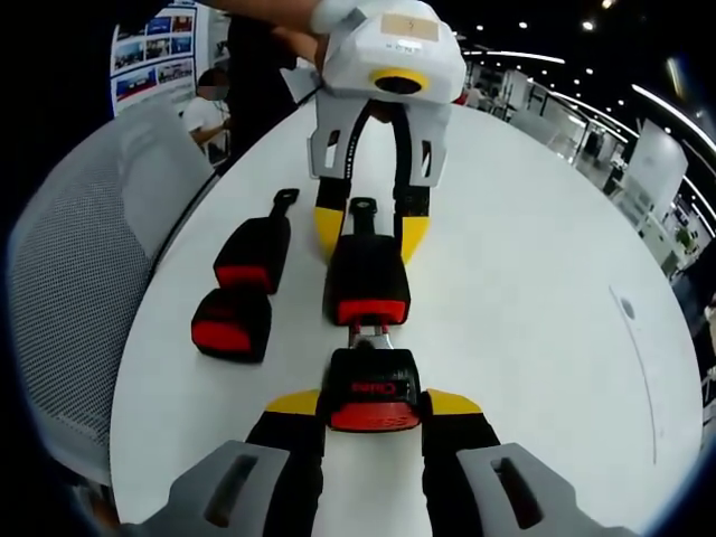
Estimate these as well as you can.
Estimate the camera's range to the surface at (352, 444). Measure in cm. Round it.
11
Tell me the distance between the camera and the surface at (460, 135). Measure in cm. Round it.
54
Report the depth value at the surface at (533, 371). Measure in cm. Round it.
14
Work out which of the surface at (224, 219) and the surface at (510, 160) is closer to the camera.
surface at (224, 219)
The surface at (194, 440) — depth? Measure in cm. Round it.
10
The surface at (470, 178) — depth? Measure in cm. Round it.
34
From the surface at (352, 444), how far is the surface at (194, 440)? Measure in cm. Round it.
11
